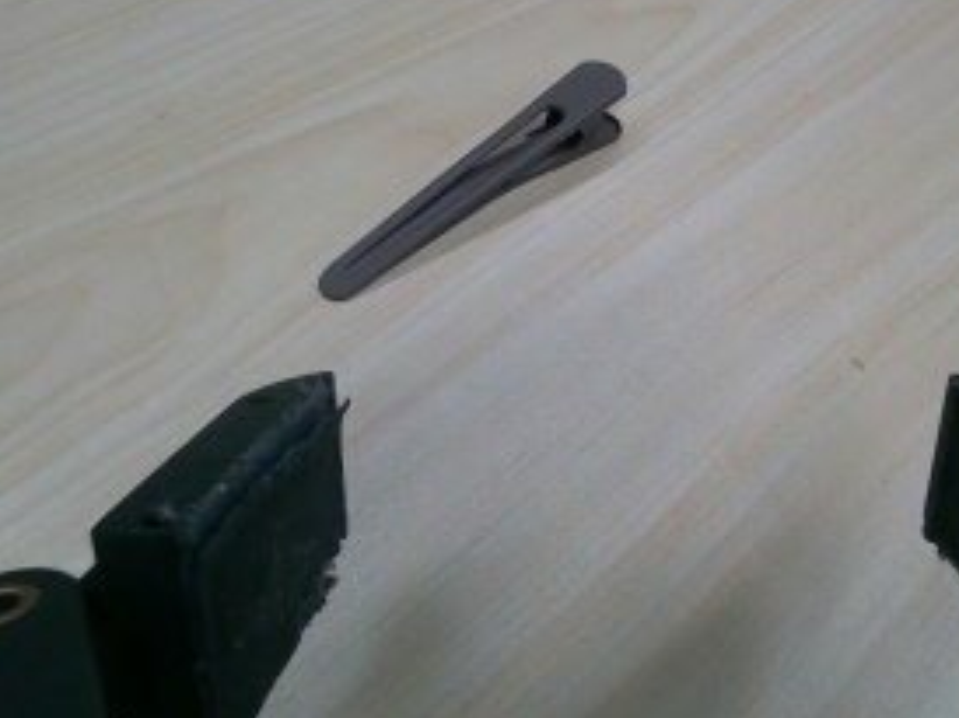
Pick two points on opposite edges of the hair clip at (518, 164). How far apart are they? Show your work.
Real size: about 7.6 cm
Edge pixels: (349, 300), (625, 79)
Size in pixels = sqrt((625 - 349)^2 + (300 - 79)^2) = 354 px
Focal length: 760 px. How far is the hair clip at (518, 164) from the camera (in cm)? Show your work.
Distance from the camera = focal length * real size / size in pixels = 760 * 7.6 / 354 = 16.3 cm
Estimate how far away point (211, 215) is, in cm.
15.9
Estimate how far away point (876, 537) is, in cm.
13.1
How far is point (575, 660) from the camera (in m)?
0.118
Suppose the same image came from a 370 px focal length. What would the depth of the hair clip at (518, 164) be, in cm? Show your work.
Distance from the camera = focal length * real size / size in pixels = 370 * 7.6 / 354 = 7.9 cm
